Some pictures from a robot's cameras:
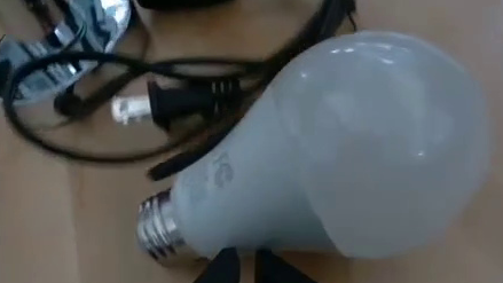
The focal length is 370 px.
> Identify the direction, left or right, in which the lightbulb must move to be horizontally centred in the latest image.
Left
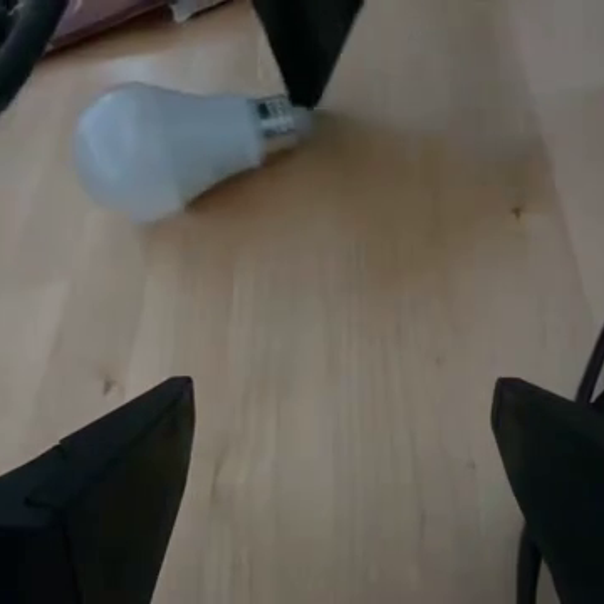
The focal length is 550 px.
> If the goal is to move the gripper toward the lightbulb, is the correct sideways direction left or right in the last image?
Left
